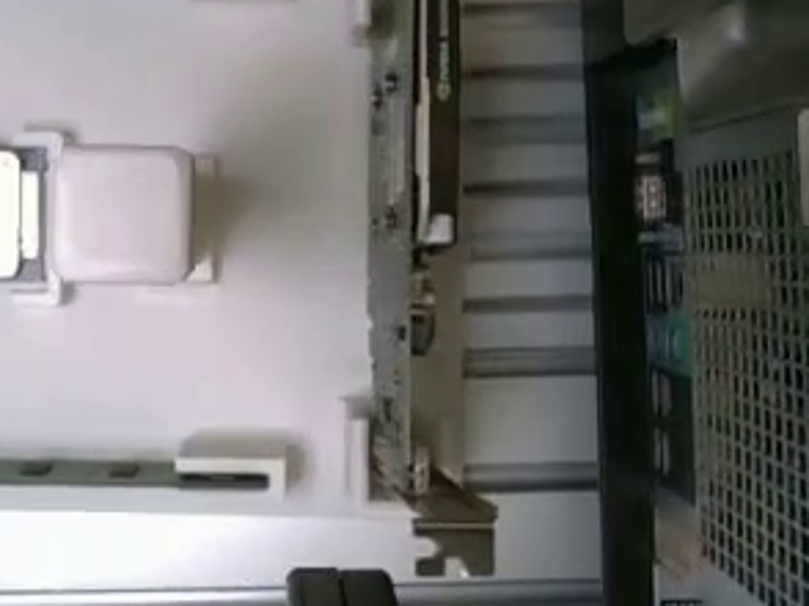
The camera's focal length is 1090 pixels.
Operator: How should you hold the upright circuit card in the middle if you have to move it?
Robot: Gently, by its edges
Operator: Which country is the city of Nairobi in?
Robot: Nairobi is in Kenya.
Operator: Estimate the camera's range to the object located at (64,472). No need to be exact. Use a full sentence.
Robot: In this image, the depth of the object located at (64,472) is roughly 0.35 m.
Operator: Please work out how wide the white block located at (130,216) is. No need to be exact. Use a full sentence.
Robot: To fit around the white block located at (130,216), the fingers should spread 0.03 m.
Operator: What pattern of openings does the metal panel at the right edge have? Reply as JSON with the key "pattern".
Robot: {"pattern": "grid"}
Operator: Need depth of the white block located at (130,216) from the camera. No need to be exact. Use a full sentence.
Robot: Relative to the camera, the white block located at (130,216) sits at a depth of 0.23 m.
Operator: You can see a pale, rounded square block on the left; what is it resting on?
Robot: The white surface
